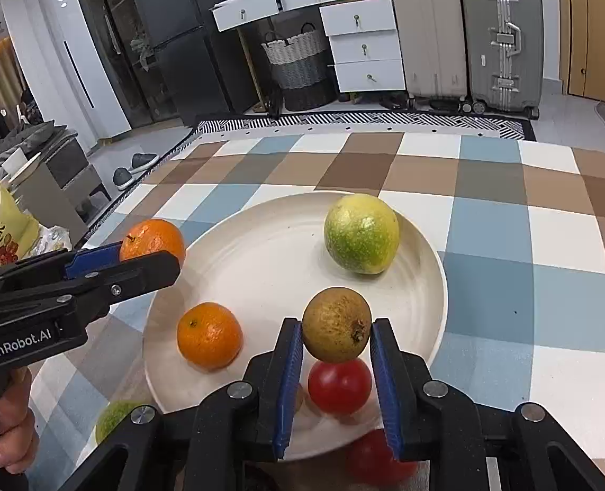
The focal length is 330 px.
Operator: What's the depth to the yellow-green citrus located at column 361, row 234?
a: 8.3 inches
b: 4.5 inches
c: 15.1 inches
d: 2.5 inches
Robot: a
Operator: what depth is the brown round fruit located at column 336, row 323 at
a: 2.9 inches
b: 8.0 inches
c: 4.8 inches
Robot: c
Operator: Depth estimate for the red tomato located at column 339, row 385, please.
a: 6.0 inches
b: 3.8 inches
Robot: a
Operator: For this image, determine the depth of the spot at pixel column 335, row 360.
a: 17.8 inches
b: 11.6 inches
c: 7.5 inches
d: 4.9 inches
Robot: d
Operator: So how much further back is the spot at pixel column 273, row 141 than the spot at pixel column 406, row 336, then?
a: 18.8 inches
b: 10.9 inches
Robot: b
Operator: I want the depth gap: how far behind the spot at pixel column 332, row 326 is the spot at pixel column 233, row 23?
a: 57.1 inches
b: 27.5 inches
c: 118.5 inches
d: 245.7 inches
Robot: a
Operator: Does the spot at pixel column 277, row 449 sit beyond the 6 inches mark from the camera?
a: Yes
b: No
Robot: b
